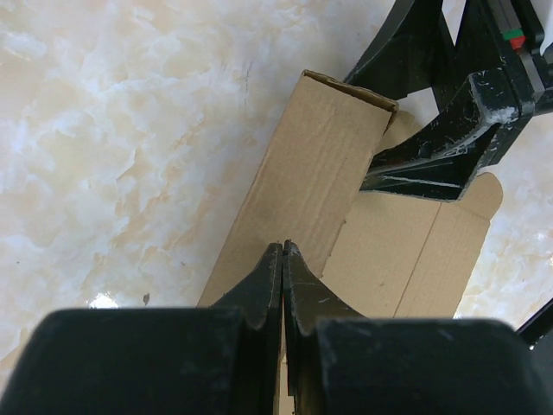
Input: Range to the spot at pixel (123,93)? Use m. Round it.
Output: About 0.24 metres
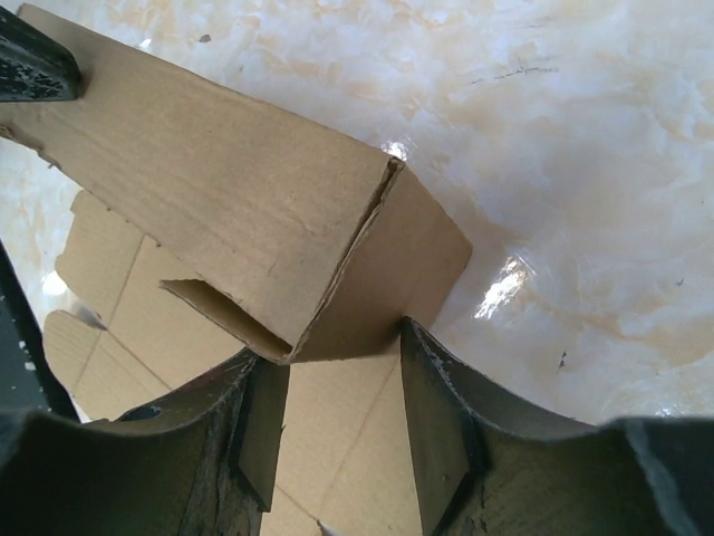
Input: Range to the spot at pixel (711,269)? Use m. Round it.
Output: About 0.14 metres
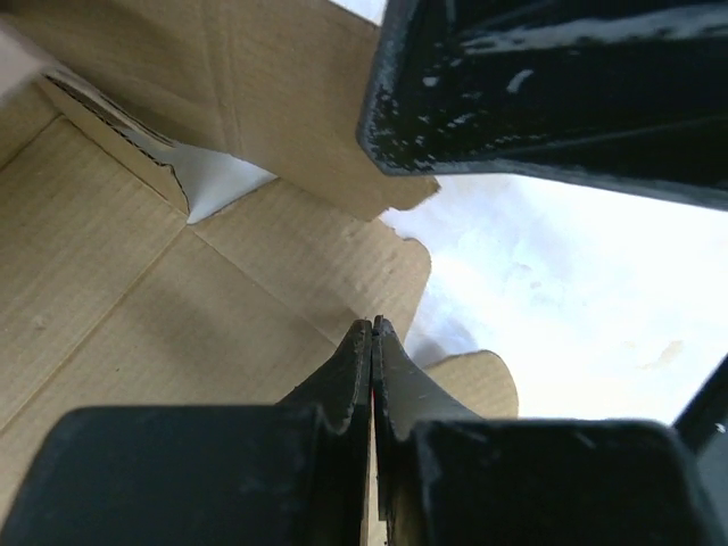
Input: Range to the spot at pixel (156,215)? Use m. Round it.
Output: About 0.14 metres
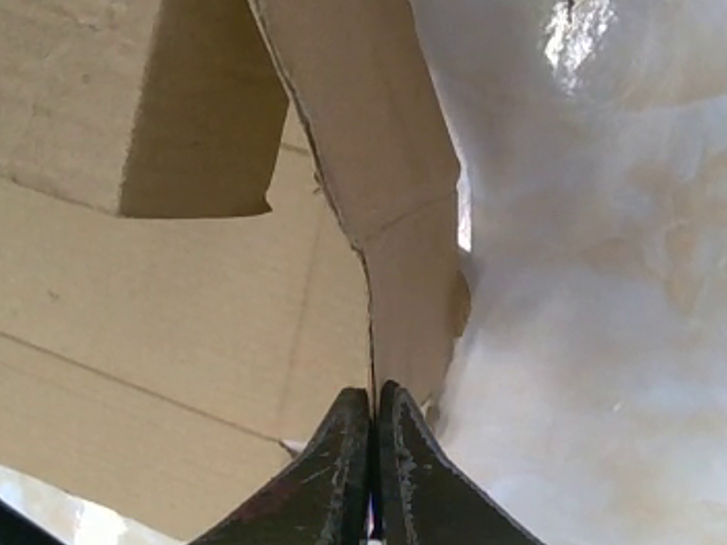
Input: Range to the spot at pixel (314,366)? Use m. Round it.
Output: About 0.23 metres
